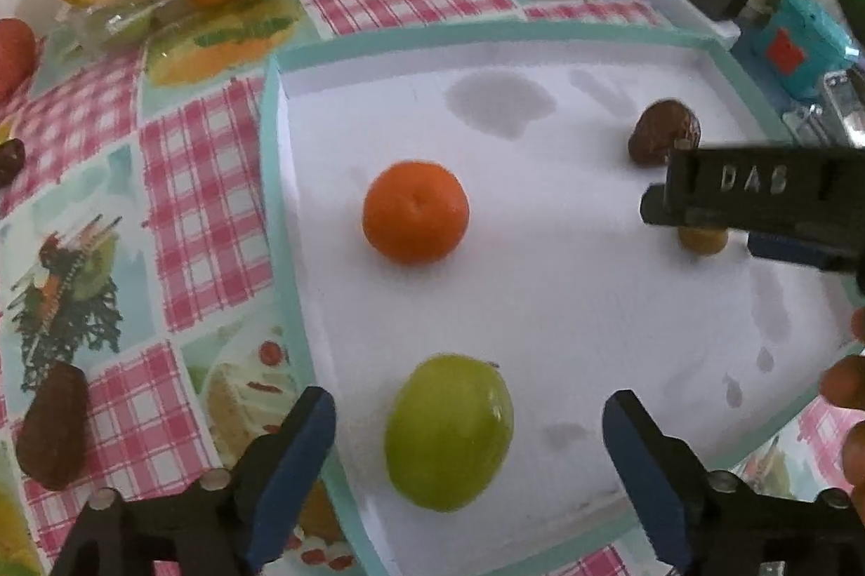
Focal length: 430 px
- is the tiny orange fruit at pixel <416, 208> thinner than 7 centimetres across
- yes
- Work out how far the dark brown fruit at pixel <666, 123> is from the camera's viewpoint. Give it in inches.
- It's 7.5 inches away.
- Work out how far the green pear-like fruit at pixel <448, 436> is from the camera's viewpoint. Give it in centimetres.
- I'd say 11.9 centimetres.
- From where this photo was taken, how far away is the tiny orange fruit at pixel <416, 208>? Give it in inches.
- The tiny orange fruit at pixel <416, 208> sits about 5.7 inches away.
